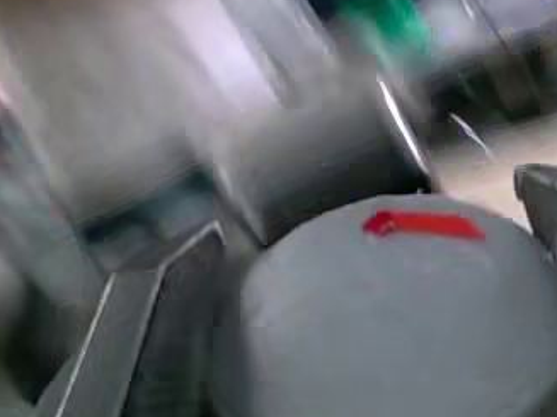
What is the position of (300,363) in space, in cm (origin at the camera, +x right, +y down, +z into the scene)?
(0.3, 1.8, 8.0)

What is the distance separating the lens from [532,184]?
0.093 metres

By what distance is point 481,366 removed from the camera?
0.240ft

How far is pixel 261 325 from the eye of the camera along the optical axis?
0.278ft

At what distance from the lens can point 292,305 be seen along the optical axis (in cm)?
8.6

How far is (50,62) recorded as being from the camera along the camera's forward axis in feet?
3.391

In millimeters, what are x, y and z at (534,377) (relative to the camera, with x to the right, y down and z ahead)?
(27, 18, 71)

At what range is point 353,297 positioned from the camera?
8.4cm

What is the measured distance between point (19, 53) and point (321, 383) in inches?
41.72

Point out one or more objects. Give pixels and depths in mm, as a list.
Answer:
- lid (394, 354): 77 mm

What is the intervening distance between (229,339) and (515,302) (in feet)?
0.115

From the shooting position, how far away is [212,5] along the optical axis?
122.8 cm

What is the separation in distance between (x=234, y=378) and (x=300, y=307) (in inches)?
0.48

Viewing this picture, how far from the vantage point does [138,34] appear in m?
1.065
